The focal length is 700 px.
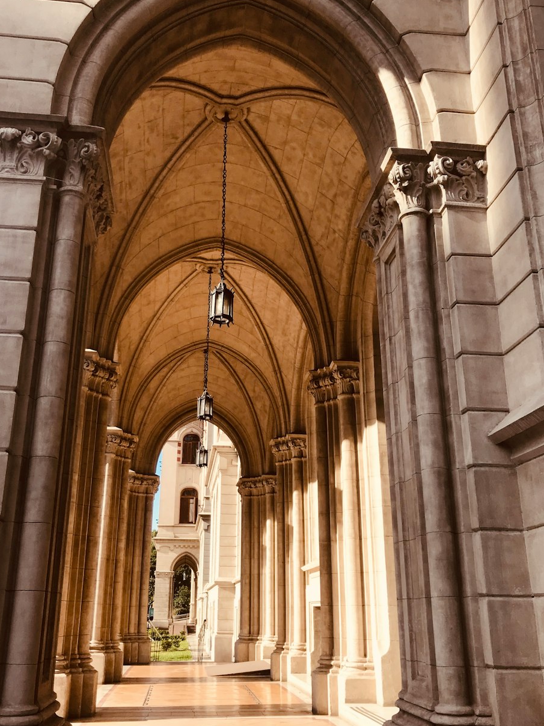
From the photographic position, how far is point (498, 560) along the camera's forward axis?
458cm

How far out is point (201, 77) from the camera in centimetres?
917

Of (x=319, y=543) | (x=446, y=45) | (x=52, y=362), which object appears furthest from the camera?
(x=319, y=543)

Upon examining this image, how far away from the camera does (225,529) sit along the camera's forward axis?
77.1 ft

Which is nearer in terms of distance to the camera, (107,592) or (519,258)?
(519,258)

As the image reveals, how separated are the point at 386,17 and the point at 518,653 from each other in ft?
16.5

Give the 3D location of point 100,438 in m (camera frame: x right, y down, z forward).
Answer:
(-2.58, 1.13, 10.47)

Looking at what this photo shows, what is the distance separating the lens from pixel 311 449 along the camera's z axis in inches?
541

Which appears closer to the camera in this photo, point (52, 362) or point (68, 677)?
point (52, 362)

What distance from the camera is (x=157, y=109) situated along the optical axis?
9490 mm

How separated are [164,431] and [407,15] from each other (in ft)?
52.8

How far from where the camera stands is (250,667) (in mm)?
15552

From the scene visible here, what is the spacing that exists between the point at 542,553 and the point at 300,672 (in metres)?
10.5

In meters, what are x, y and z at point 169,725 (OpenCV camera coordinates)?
(-1.21, 4.27, 8.27)

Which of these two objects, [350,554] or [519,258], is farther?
[350,554]

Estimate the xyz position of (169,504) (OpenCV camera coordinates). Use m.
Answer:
(-5.72, 7.88, 38.79)

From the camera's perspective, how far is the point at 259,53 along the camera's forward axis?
8.74 meters

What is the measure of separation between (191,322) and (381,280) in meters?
11.4

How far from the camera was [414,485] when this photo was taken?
5.04 m

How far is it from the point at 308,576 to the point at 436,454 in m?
9.45

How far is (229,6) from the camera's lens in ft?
21.1

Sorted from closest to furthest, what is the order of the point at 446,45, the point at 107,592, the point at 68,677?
the point at 446,45 < the point at 68,677 < the point at 107,592

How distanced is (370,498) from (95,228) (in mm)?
5747
